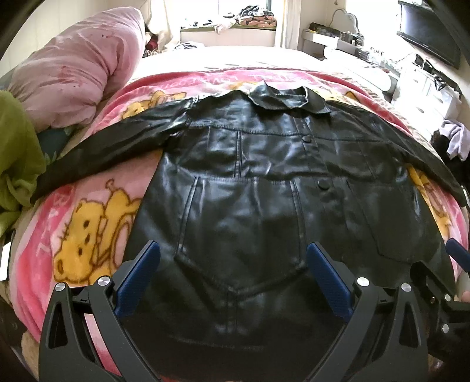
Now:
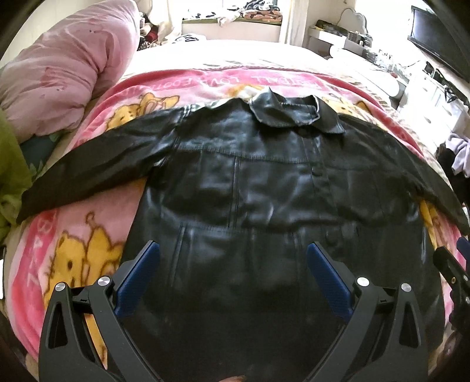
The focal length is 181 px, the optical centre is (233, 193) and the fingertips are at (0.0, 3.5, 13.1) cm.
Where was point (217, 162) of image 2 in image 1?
[223, 133]
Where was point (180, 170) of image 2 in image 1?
[192, 140]
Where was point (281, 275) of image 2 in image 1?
[282, 208]
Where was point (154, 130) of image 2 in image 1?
[168, 114]
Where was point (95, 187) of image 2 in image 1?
[115, 158]
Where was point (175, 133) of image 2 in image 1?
[187, 115]
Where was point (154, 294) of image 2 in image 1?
[171, 230]
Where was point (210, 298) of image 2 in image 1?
[221, 226]
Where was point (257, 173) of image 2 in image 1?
[256, 142]
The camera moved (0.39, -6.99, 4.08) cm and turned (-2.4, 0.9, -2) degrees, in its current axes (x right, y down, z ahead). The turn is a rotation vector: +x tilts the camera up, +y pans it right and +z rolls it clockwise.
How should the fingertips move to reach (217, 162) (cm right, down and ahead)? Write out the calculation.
Same point in image 1: (223, 133)
Lens distortion: small
Corrected for the turn = (223, 133) rotated by (2.4, -0.9, 2) degrees = (222, 124)
Parallax in y = 124 - 162 = -38 px
Pixels from centre = 124 - 193 = -69 px
Depth = (focal length × move down - pixels from centre × move ahead) / parallax = (181 × (-6.99) - (-69) × 4.08) / (-38) = (-1265.19 - (-281.52)) / (-38) = -983.67 / (-38) = 25.9 cm
Right of the camera = (x - centre x) × depth / focal length = (217 - 233) × 25.9 / 181 = -2.3 cm
Down from the camera = (y - centre y) × depth / focal length = (162 - 193) × 25.9 / 181 = -4.4 cm
Offset = (right, down, depth) - fingertips = (-2.3, -4.4, 25.9) - (0.0, 3.5, 13.1) = (-2.3, -7.9, 12.8) cm
If I closed now, would that point be between the fingertips? no
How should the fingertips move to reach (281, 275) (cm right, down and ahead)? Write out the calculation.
Same point in image 1: (282, 208)
Lens distortion: too large to triangulate
Estimated depth ≈ 16.2 cm
Right of the camera ≈ 4.8 cm
Down from the camera ≈ 8.2 cm
Offset = (right, down, depth) - fingertips = (4.8, 8.2, 16.2) - (0.0, 3.5, 13.1) = (4.8, 4.7, 3.1) cm
If I closed now, would that point be between the fingertips? no
